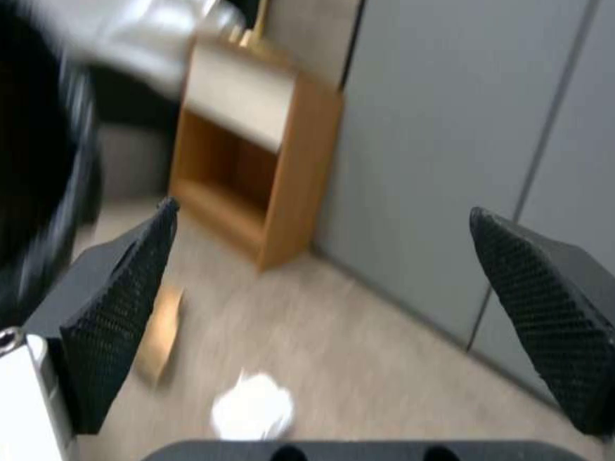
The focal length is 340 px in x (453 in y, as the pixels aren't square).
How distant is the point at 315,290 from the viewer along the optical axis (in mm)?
992

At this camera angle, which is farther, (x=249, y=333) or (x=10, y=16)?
(x=249, y=333)

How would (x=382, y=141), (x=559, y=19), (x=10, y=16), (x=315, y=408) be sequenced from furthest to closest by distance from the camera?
(x=382, y=141) > (x=559, y=19) > (x=315, y=408) > (x=10, y=16)

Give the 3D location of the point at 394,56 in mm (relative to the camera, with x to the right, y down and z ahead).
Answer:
(260, -390, 1019)

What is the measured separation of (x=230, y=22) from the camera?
44.58 inches

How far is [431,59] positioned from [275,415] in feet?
2.73

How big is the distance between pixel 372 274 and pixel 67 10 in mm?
964

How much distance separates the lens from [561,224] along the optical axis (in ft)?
2.80

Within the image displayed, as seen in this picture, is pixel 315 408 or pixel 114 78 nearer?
pixel 315 408

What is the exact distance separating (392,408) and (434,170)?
1.774ft

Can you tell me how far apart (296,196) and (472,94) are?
1.731ft

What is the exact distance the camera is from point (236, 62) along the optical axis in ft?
3.01

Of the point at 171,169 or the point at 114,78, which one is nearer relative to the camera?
the point at 114,78

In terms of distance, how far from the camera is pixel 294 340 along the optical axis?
75.8 centimetres

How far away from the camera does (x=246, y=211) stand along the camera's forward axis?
112.3cm

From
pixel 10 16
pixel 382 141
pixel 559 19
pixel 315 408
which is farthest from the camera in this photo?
pixel 382 141

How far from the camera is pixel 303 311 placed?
874mm

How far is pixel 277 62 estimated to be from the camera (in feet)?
2.81

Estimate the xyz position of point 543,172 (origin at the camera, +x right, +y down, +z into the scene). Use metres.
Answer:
(0.592, -0.109, 0.863)

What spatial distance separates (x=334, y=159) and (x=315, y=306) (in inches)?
16.17

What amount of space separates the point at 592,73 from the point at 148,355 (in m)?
1.04

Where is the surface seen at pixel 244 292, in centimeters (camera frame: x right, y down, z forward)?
(-15.8, 11.7, 84.8)

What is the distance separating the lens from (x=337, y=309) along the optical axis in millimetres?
939
